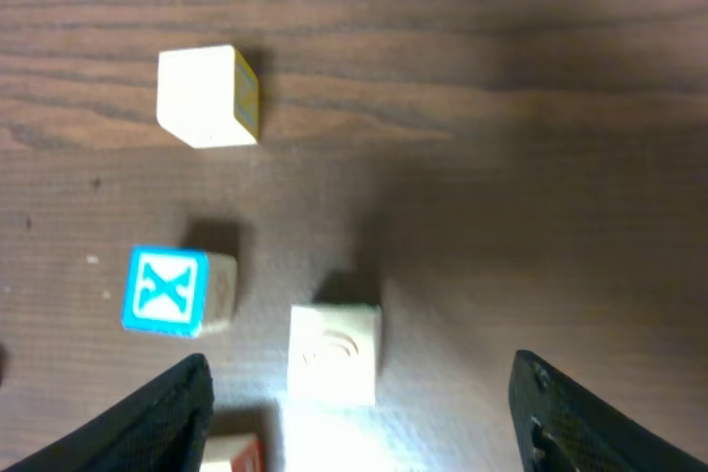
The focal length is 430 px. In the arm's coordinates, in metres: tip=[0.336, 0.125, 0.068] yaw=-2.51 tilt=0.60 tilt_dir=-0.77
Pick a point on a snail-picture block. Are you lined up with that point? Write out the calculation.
Snail-picture block: pixel (334, 329)
Going straight down, the gripper lands at: (370, 361)
Gap right in the picture ≈ -0.012 m
Gap up in the picture ≈ 0.010 m
Picture right, in the arm's axes = (cos(yaw), sin(yaw)) = (cos(-2.51), sin(-2.51)) = (-0.807, -0.590)
Picture up, in the arm's axes = (-sin(yaw), cos(yaw)) = (0.590, -0.807)
Move = gap right × picture right + gap up × picture up = -0.012 × (-0.807, -0.590) + 0.010 × (0.590, -0.807) = (0.016, -0.001) m
Target = tip + move = (0.336, 0.125) + (0.016, -0.001) = (0.352, 0.124) m
Length of the move = √(0.016² + (-0.001)²) = 0.016 m
Lined up (within 0.02 m)? 0.016 < 0.02, so yes
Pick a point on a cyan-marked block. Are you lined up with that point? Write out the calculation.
Cyan-marked block: pixel (182, 279)
Going straight down, the gripper lands at: (370, 361)
Gap right in the picture ≈ -0.067 m
Gap up in the picture ≈ 0.028 m
Picture right, in the arm's axes = (cos(yaw), sin(yaw)) = (cos(-2.51), sin(-2.51)) = (-0.807, -0.590)
Picture up, in the arm's axes = (-sin(yaw), cos(yaw)) = (0.590, -0.807)
Move = gap right × picture right + gap up × picture up = -0.067 × (-0.807, -0.590) + 0.028 × (0.590, -0.807) = (0.071, 0.017) m
Target = tip + move = (0.336, 0.125) + (0.071, 0.017) = (0.407, 0.142) m
Length of the move = √(0.071² + 0.017²) = 0.073 m
Lined up (within 0.02 m)? 0.073 ≥ 0.02, so no
